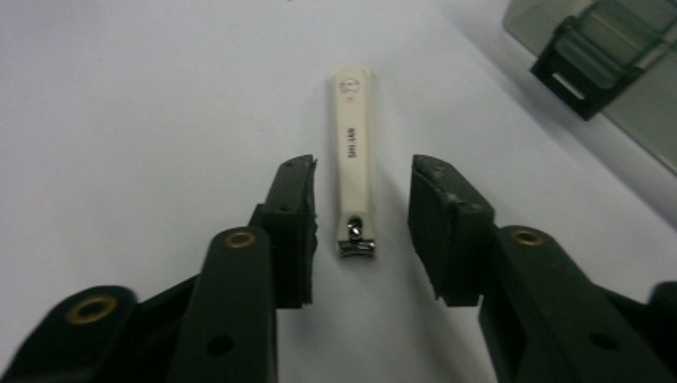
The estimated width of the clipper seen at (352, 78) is 1 centimeter.
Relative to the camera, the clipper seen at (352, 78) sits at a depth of 13 centimeters.
